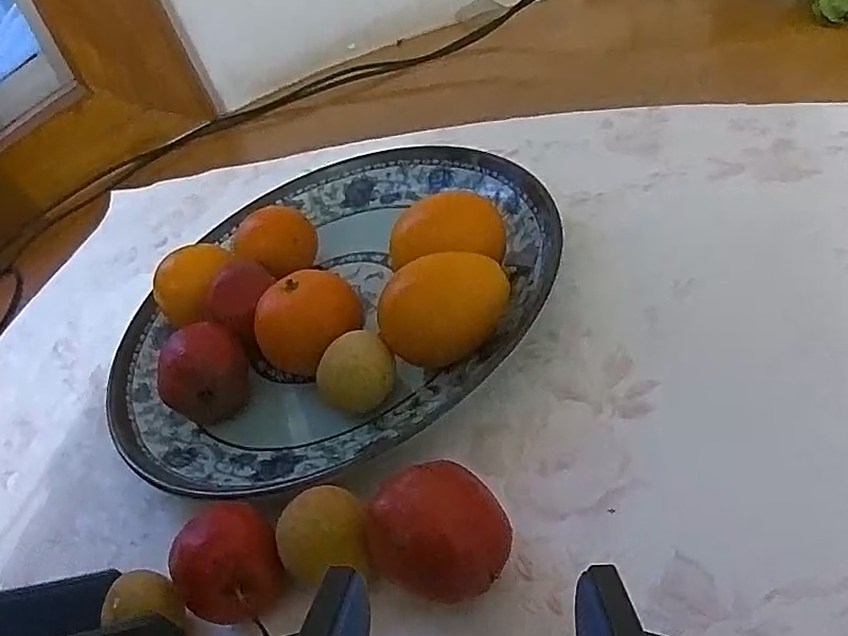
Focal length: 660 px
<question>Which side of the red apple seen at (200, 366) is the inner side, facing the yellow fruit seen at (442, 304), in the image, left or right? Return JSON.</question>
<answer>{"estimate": "right"}</answer>
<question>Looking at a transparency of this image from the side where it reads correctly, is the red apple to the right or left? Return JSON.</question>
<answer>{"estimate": "left"}</answer>
